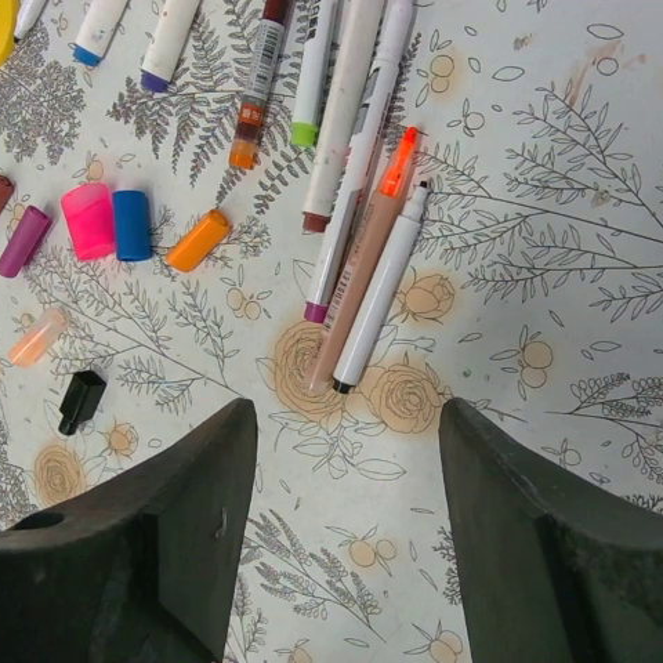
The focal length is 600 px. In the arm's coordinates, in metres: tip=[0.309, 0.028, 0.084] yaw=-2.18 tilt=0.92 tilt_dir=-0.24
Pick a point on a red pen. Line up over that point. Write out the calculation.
Red pen: pixel (272, 26)
Going straight down, the gripper lands at: (443, 378)
Error right in the picture ~ -0.067 m
Error up in the picture ~ 0.140 m
Picture right, in the arm's axes = (cos(yaw), sin(yaw)) = (cos(-2.18), sin(-2.18)) = (-0.572, -0.820)
Picture up, in the arm's axes = (-sin(yaw), cos(yaw)) = (0.820, -0.572)
Move = error right * picture right + error up * picture up = -0.067 * (-0.572, -0.820) + 0.140 * (0.820, -0.572) = (0.153, -0.025) m
Goal = tip + move = (0.309, 0.028) + (0.153, -0.025) = (0.462, 0.003) m
Length of the move = sqrt(0.153**2 + (-0.025)**2) = 0.155 m
Lined up already (within 0.02 m)? 0.155 >= 0.02, so no
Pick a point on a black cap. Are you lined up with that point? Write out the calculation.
Black cap: pixel (86, 390)
Going straight down, the gripper lands at: (443, 378)
Error right in the picture ~ -0.179 m
Error up in the picture ~ -0.011 m
Picture right, in the arm's axes = (cos(yaw), sin(yaw)) = (cos(-2.18), sin(-2.18)) = (-0.572, -0.820)
Picture up, in the arm's axes = (-sin(yaw), cos(yaw)) = (0.820, -0.572)
Move = error right * picture right + error up * picture up = -0.179 * (-0.572, -0.820) + (-0.011) * (0.820, -0.572) = (0.093, 0.153) m
Goal = tip + move = (0.309, 0.028) + (0.093, 0.153) = (0.402, 0.181) m
Length of the move = sqrt(0.093**2 + 0.153**2) = 0.179 m
Lined up (within 0.02 m)? 0.179 >= 0.02, so no
